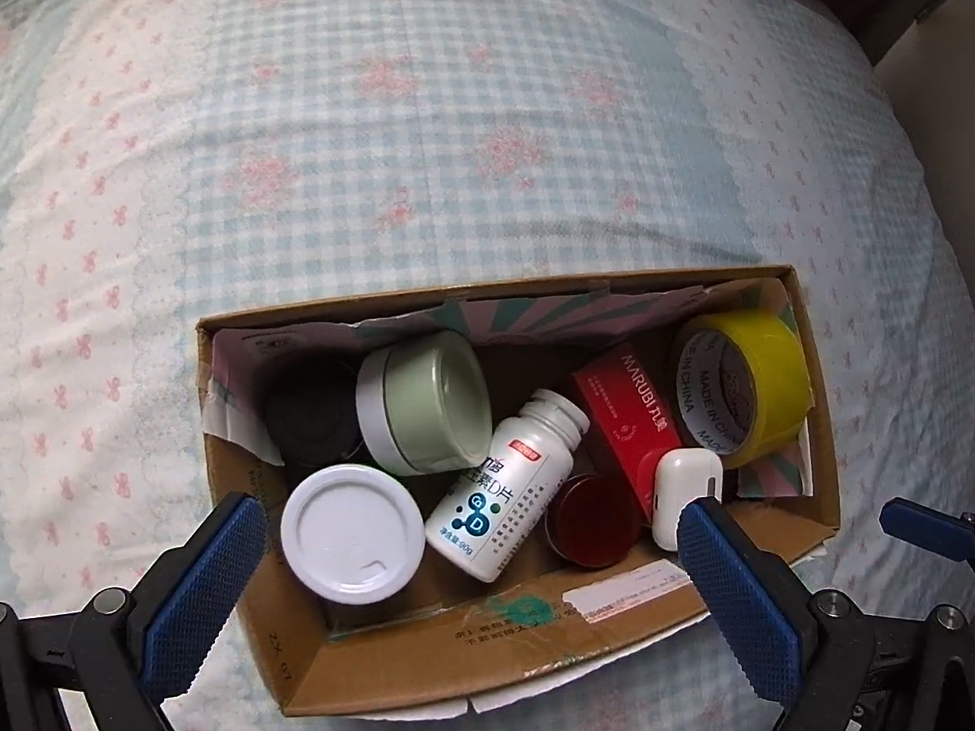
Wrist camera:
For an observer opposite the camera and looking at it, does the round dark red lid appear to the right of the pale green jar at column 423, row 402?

no

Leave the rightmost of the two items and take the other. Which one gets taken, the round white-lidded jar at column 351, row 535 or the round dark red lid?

the round white-lidded jar

